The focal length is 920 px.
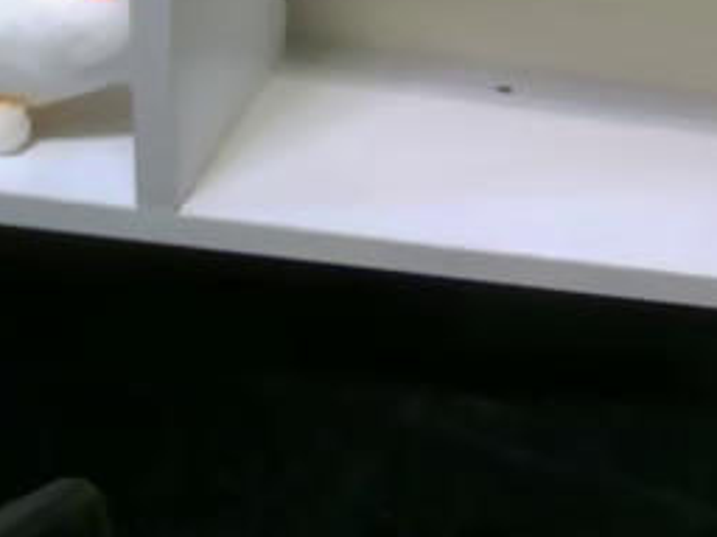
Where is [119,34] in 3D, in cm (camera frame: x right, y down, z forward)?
(-8.0, -8.2, 33.7)

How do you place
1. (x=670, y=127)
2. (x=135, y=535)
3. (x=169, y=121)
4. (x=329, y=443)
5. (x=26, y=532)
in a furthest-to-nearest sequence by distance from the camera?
(x=670, y=127), (x=329, y=443), (x=135, y=535), (x=169, y=121), (x=26, y=532)

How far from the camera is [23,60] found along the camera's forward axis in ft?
1.084

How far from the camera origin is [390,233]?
320 millimetres

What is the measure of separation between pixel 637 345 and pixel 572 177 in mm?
107

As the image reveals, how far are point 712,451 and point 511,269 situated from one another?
13.2 cm

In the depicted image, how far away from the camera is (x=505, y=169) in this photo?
374 mm

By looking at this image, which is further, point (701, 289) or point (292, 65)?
point (292, 65)

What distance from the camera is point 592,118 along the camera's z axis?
0.430 metres

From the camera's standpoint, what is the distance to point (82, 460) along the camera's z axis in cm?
36.1

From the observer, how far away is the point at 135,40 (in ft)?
0.964

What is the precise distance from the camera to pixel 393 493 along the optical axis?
13.69 inches

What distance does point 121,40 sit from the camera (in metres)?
0.338

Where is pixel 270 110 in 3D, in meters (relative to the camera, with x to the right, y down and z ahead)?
(-0.036, -0.068, 0.406)

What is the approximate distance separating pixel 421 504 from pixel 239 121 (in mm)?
170

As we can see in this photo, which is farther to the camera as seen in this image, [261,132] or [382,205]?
[261,132]

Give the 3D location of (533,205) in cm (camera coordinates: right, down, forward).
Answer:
(6.7, -2.4, 34.5)

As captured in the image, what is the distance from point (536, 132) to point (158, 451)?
0.205 meters

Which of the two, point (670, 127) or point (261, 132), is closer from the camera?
point (261, 132)

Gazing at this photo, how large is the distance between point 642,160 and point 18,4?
0.247 meters

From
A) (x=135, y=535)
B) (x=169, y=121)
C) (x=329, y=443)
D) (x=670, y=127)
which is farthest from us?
(x=670, y=127)

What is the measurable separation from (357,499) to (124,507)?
7.8 cm

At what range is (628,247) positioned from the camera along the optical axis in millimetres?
322
